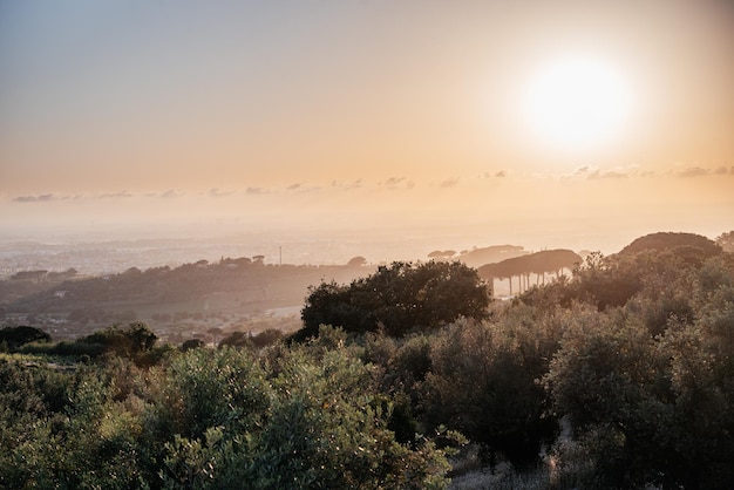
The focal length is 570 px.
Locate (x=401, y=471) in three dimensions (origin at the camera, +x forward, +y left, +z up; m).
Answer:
(6.87, -0.42, -2.73)

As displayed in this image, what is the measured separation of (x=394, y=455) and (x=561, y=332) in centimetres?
732

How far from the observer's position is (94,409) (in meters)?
7.88

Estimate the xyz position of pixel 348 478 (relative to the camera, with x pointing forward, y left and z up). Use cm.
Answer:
(621, 20, -254)

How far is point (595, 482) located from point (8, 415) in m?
12.8

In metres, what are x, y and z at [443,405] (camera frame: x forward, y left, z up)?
(12.34, -1.66, -3.46)

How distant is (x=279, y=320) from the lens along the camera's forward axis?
6569 centimetres

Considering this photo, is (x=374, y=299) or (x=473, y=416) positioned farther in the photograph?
(x=374, y=299)

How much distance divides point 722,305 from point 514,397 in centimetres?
413

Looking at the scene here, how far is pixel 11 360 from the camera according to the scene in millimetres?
23656

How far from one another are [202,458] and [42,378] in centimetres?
1699

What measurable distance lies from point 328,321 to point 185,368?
2474cm

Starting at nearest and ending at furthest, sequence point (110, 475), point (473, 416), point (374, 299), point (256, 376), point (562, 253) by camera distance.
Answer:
point (110, 475), point (256, 376), point (473, 416), point (374, 299), point (562, 253)

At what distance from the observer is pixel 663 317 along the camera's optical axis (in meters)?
13.9

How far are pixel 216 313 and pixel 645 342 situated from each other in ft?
241

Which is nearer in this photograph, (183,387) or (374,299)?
(183,387)

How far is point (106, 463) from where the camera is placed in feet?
21.8

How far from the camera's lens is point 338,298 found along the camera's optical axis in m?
33.6

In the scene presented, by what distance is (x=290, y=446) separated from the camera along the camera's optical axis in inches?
228

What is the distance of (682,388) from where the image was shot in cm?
855

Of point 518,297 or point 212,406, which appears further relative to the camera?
point 518,297

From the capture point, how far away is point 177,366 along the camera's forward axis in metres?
7.39

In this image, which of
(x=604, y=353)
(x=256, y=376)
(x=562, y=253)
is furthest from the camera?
(x=562, y=253)
